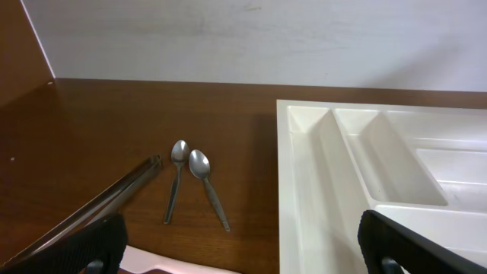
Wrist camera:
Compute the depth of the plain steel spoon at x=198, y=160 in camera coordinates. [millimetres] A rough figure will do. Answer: 347 millimeters
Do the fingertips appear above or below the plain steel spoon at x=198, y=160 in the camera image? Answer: below
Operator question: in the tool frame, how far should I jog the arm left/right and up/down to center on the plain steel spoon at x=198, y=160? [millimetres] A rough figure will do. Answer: left by 64 millimeters, down by 109 millimeters
